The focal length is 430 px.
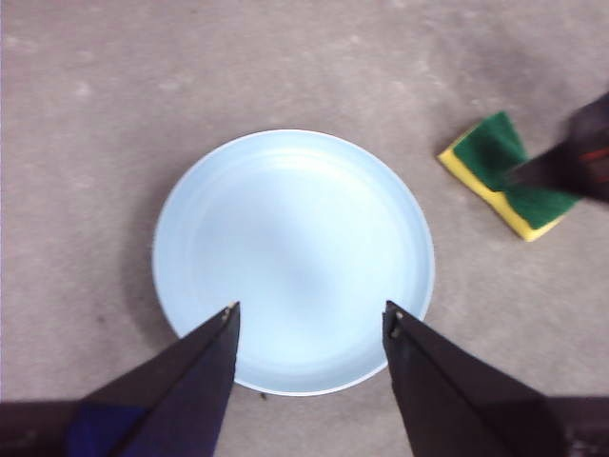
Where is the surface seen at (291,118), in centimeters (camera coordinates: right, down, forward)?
(-1.8, -9.8, 38.3)

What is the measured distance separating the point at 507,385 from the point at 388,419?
0.787 feet

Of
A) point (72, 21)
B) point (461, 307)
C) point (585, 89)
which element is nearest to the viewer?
point (461, 307)

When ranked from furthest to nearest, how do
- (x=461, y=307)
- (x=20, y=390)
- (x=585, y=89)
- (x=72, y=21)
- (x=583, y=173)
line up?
(x=585, y=89), (x=72, y=21), (x=461, y=307), (x=20, y=390), (x=583, y=173)

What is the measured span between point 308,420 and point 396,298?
105 mm

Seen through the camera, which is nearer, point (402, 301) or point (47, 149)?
point (402, 301)

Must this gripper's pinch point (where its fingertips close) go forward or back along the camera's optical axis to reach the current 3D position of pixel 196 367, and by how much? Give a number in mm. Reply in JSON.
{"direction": "back", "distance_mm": 40}

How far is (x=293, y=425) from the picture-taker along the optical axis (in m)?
0.29

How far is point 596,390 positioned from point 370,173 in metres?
0.23

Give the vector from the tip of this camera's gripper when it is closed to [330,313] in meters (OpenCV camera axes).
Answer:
(0.014, 0.035, 0.182)

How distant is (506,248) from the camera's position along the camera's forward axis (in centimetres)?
35.9

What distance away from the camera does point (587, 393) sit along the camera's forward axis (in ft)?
1.05

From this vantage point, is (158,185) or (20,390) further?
(158,185)

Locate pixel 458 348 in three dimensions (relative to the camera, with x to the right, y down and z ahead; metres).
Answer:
(0.033, 0.027, 0.099)

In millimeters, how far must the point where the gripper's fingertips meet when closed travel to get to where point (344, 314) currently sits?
187

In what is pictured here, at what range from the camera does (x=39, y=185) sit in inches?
13.05

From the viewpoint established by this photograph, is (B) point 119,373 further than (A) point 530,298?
No

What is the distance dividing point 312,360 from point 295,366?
0.042 ft

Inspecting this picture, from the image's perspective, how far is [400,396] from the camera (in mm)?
115

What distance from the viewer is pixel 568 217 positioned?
0.38 metres

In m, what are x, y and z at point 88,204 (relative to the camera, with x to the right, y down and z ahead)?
(-0.169, -0.019, 0.331)

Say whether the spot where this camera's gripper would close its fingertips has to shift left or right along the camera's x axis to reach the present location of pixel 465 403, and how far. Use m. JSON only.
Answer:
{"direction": "right", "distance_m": 0.028}

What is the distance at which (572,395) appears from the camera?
319mm

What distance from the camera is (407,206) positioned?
0.34 metres

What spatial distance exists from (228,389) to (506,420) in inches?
2.91

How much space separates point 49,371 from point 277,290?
15.7 centimetres

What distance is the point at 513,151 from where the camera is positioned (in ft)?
1.15
